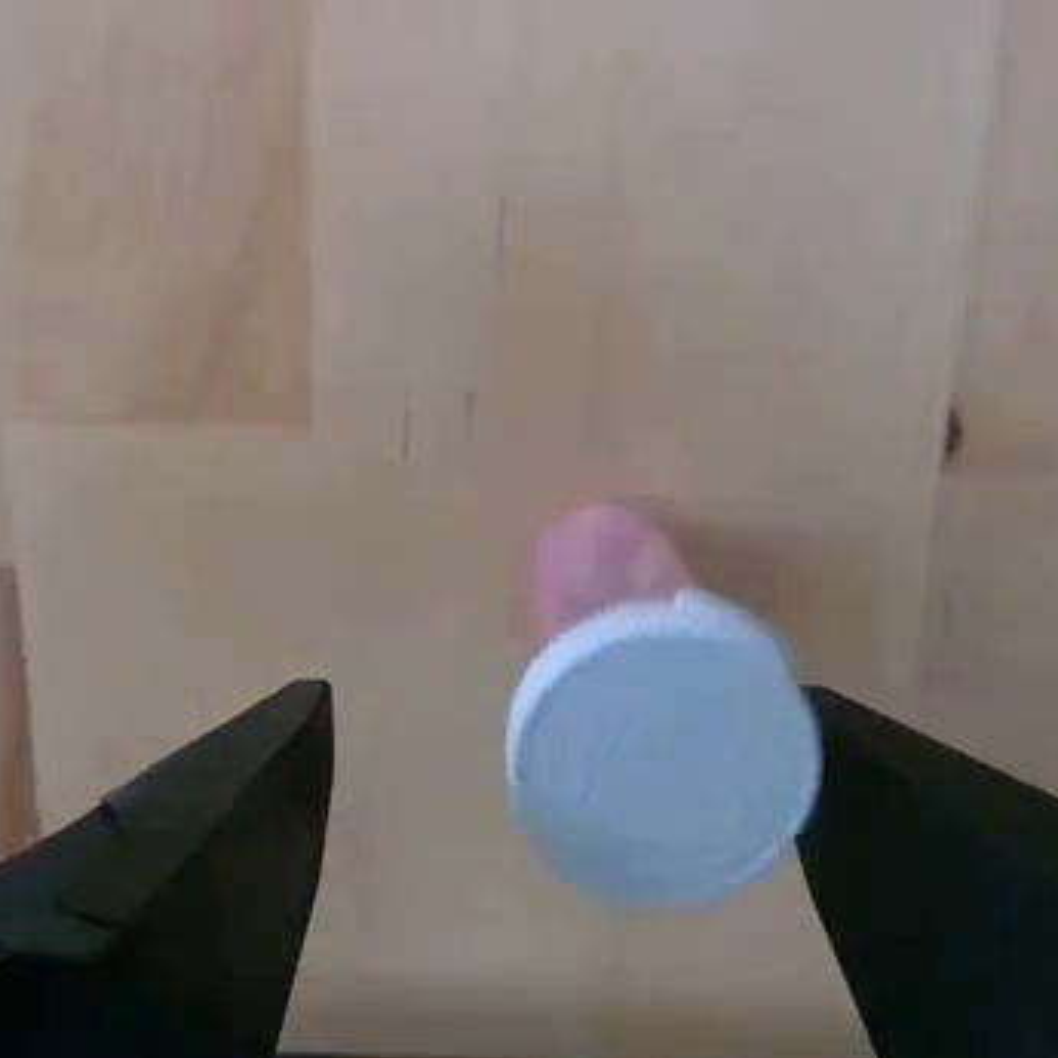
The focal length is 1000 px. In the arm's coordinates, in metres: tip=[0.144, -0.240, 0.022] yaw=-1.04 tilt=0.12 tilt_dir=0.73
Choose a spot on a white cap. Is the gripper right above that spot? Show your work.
White cap: at (663, 752)
Spot straight below the gripper: (576, 733)
Error right in the picture ~ 0.006 m
Error up in the picture ~ 0.008 m
Picture right, in the arm's axes = (cos(yaw), sin(yaw)) = (cos(-1.04), sin(-1.04)) = (0.506, -0.862)
Picture up, in the arm's axes = (-sin(yaw), cos(yaw)) = (0.862, 0.506)
Move = error right * picture right + error up * picture up = 0.006 * (0.506, -0.862) + 0.008 * (0.862, 0.506) = (0.010, -0.001) m
Target = tip + move = (0.144, -0.240) + (0.010, -0.001) = (0.154, -0.241) m
Length of the move = sqrt(0.010**2 + (-0.001)**2) = 0.010 m
Lined up (within 0.02 m)? 0.010 < 0.02, so yes
